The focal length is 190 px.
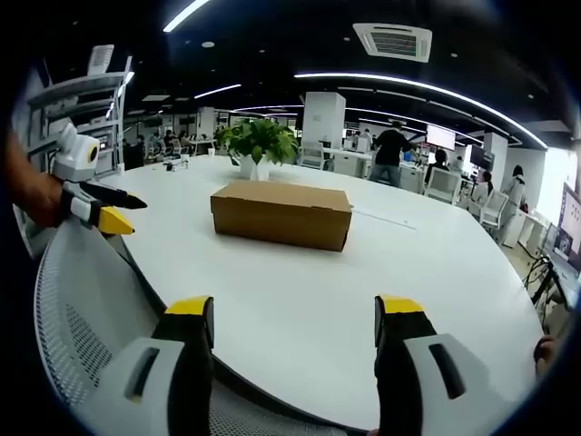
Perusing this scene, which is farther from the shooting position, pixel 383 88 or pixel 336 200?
pixel 383 88

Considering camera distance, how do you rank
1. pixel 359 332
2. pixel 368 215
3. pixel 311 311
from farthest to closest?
pixel 368 215, pixel 311 311, pixel 359 332

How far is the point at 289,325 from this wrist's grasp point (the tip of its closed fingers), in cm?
13.2

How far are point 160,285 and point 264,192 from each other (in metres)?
0.297

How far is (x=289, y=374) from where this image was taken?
15.6 cm

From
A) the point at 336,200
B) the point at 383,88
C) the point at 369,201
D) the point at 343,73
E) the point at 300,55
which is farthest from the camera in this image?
the point at 383,88

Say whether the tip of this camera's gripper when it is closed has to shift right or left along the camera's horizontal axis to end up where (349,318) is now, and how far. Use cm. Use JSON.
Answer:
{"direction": "right", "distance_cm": 7.1}

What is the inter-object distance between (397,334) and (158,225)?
0.541 meters

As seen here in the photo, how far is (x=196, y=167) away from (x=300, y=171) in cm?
70.4

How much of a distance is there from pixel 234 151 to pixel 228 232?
1.668 ft

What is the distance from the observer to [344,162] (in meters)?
3.233

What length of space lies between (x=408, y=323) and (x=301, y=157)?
379.3cm

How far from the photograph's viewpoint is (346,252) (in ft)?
1.297

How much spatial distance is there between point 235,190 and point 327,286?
29.3cm

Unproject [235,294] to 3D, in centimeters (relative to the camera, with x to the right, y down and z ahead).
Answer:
(-8.5, 12.1, 26.5)

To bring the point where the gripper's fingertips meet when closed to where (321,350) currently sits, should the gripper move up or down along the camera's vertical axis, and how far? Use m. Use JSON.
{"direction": "down", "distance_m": 0.109}

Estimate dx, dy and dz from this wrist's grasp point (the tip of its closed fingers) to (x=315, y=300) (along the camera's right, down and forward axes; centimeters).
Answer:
(2.5, 7.4, 14.0)

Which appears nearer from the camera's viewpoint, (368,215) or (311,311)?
(311,311)

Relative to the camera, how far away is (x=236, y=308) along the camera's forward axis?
0.788 ft

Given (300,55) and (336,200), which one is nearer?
(336,200)

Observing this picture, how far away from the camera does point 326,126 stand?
5.430m

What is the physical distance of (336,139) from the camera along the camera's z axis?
18.167 ft

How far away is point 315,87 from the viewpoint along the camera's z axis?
4898 mm

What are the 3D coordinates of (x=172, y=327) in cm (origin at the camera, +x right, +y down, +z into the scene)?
(-5.7, 5.4, 6.7)

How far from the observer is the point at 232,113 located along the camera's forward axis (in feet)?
18.466

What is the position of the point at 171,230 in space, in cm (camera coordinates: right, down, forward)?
(-30.3, 3.9, 41.5)

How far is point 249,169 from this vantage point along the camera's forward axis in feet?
2.815
